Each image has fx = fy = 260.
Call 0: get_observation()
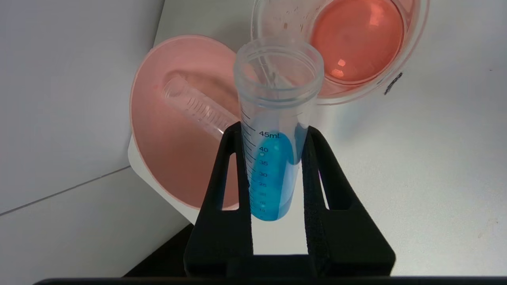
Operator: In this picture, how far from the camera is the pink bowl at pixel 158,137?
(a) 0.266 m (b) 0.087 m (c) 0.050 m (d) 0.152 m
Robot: (a) 0.266 m
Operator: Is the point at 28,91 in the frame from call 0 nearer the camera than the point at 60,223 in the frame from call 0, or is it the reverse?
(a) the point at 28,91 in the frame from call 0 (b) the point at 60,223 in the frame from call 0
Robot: (a) the point at 28,91 in the frame from call 0
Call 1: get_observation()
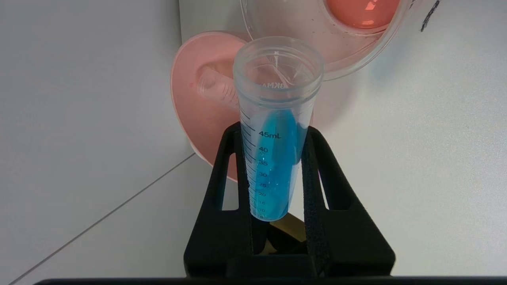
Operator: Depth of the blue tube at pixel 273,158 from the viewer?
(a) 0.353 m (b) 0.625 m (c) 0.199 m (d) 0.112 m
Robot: (d) 0.112 m
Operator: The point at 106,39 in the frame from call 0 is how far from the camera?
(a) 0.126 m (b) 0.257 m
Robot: (b) 0.257 m
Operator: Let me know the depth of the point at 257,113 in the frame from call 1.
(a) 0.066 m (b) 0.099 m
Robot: (b) 0.099 m
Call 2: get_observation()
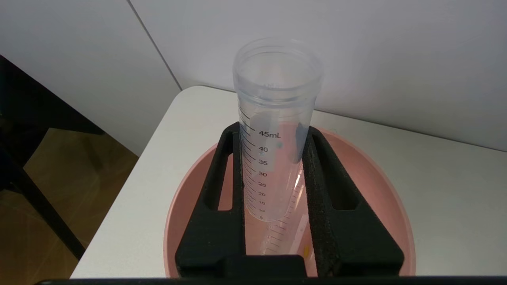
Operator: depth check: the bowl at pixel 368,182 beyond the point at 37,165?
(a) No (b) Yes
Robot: (a) No
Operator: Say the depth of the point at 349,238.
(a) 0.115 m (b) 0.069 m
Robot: (b) 0.069 m
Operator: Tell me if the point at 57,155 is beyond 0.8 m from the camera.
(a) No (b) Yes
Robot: (b) Yes
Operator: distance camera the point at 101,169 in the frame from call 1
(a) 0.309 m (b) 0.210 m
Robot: (a) 0.309 m
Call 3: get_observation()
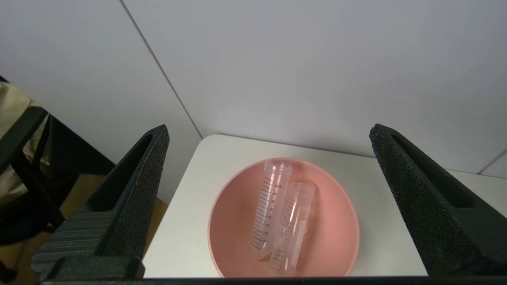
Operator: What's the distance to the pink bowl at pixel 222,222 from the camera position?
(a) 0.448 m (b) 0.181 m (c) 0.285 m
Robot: (c) 0.285 m
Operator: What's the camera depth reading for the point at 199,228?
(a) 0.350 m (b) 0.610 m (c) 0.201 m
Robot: (a) 0.350 m
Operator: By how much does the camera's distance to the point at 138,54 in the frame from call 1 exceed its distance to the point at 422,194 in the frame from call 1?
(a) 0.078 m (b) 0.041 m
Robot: (b) 0.041 m
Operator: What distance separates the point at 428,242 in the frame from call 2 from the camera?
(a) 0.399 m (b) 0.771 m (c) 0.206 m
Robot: (c) 0.206 m
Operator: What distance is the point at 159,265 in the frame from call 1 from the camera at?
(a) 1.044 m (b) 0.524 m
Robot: (b) 0.524 m
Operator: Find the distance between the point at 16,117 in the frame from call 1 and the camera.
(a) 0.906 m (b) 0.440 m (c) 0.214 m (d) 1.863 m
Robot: (c) 0.214 m
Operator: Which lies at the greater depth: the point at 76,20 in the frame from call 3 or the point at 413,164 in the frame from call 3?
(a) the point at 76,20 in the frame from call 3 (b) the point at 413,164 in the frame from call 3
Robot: (a) the point at 76,20 in the frame from call 3
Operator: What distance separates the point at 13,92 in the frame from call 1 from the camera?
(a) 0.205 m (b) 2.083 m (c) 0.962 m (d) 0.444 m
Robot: (a) 0.205 m
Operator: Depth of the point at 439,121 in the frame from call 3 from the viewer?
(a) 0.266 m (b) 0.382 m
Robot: (a) 0.266 m
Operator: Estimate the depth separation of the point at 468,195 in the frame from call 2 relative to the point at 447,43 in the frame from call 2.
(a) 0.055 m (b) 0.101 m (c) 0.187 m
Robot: (a) 0.055 m
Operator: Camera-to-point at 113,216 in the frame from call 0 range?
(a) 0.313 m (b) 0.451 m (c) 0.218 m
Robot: (b) 0.451 m
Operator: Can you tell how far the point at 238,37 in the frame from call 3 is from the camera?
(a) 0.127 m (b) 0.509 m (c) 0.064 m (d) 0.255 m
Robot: (d) 0.255 m
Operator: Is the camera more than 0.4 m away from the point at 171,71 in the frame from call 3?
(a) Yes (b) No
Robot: (b) No
